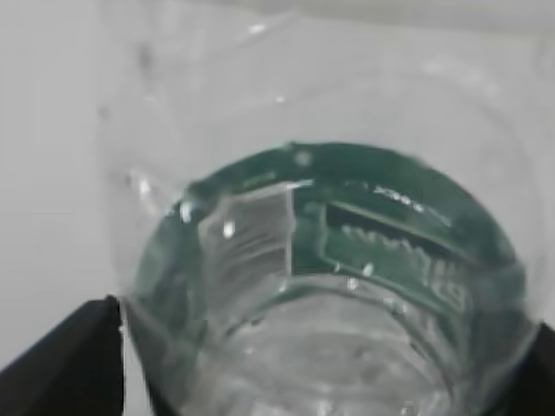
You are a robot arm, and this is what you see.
<question>Is the spot at pixel (33, 63) out past 20 in from the camera?</question>
<answer>no</answer>
<question>Can you tell me which is farther away, the spot at pixel (2, 50) or the spot at pixel (140, 140)?</question>
<answer>the spot at pixel (2, 50)</answer>
<question>I need the actual distance from the spot at pixel (2, 50) to the spot at pixel (18, 67), not the on-screen one.</question>
<answer>approximately 0.9 in</answer>
<question>How far would I have to move to get from the spot at pixel (33, 63) to the spot at pixel (278, 29) in a straight line?</question>
<answer>approximately 4.9 in</answer>
<question>which is deeper the spot at pixel (466, 179) or the spot at pixel (278, 29)</question>
<answer>the spot at pixel (278, 29)</answer>
<question>Depth of the spot at pixel (18, 67) from the viewer?</question>
<answer>approximately 12.3 in</answer>
